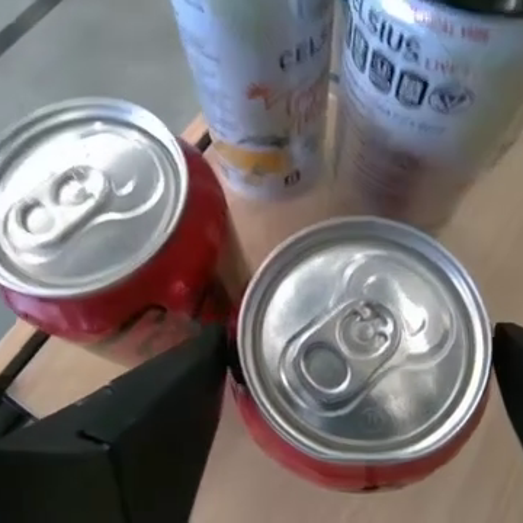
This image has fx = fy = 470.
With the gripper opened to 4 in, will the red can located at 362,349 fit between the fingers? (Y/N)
Y

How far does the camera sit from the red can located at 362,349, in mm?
89 mm

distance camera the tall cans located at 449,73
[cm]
10.4 cm

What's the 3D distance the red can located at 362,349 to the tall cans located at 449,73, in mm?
64 mm

